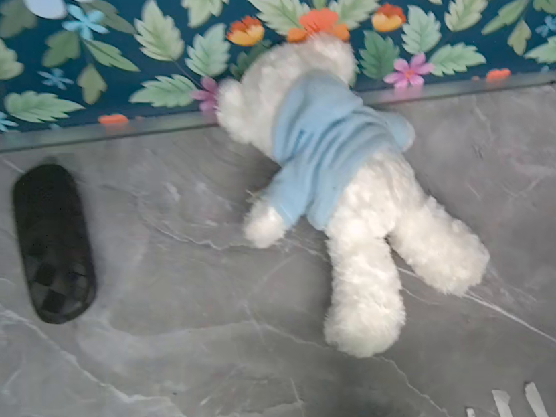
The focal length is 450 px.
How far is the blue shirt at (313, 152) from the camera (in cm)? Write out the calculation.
True span ~ 12.4 cm
Edges: (266, 198), (363, 104)
Apparent span = sqrt((363 - 266)**2 + (198 - 104)**2) = 135 px
Depth = focal length * true span / apparent span = 450 * 12.4 / 135 = 41.3 cm
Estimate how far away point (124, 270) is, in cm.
46.1
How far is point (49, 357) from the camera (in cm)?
42.5
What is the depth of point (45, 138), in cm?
51.8
